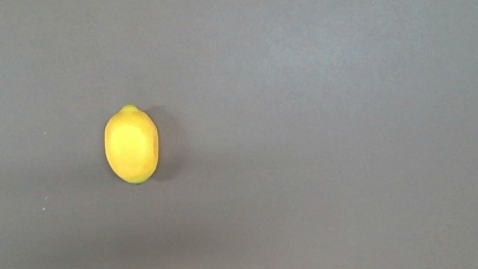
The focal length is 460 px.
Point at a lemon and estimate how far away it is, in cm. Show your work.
Position in the image: (131, 138)
Edge pixels: (131, 105), (131, 182)
Size in pixels = 182 - 105 = 77 px
Actual size ≈ 8.9 cm
Distance = focal length * actual size / size in pixels = 460 * 8.9 / 77 = 53.2 cm
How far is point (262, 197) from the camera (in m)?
0.57
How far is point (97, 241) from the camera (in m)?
0.60
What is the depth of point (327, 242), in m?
0.58
